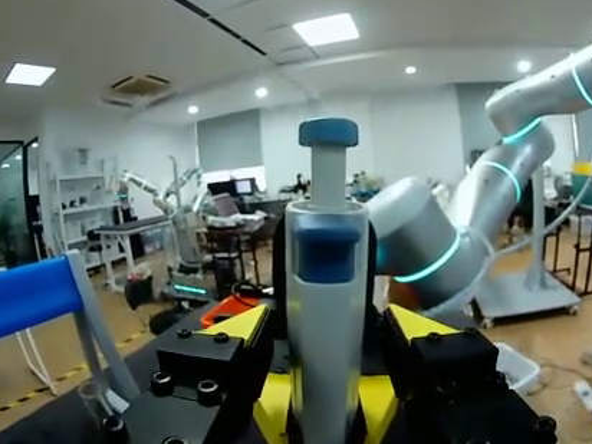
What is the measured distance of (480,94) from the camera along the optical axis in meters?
4.307

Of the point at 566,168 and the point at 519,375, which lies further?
the point at 566,168

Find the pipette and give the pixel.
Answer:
[328, 322]

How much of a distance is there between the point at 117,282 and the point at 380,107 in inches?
192.67

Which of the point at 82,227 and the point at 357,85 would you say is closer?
the point at 82,227

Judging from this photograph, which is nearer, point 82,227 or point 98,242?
point 98,242

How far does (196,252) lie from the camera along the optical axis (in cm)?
293.3

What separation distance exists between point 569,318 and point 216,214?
2881 mm

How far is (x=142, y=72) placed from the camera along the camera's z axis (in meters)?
3.165

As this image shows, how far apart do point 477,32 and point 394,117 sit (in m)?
2.330

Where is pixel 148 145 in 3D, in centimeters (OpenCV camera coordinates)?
(-285.5, -138.7, 524.4)

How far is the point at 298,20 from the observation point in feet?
8.284

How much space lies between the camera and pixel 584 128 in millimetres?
3547

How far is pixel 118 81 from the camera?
3.230 meters

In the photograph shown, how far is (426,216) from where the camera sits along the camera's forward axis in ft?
1.020

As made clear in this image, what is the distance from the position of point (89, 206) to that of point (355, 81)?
14.991 feet

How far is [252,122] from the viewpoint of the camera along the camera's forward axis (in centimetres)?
576.6

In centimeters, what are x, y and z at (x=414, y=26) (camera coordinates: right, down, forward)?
(125.7, -211.6, 263.5)
